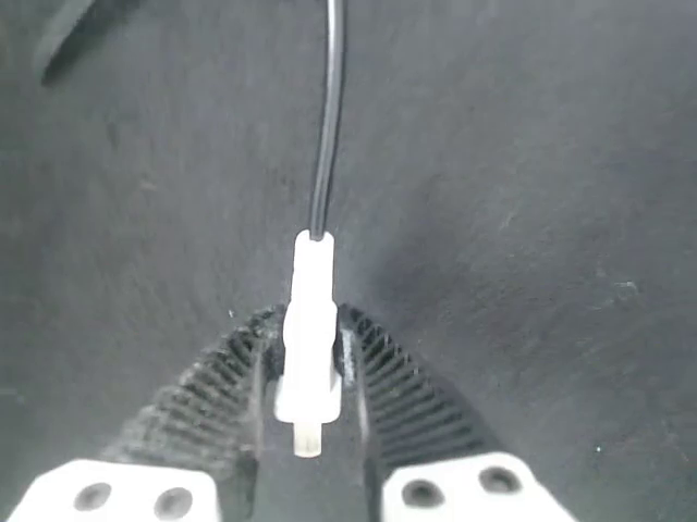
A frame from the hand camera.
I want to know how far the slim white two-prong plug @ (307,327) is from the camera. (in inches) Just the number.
4.5

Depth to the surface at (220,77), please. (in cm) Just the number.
14.6

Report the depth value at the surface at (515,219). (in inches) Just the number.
6.2

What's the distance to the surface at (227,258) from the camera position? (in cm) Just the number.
15.7

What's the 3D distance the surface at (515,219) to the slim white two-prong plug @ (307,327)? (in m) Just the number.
0.081

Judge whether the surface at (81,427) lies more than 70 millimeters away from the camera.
Yes

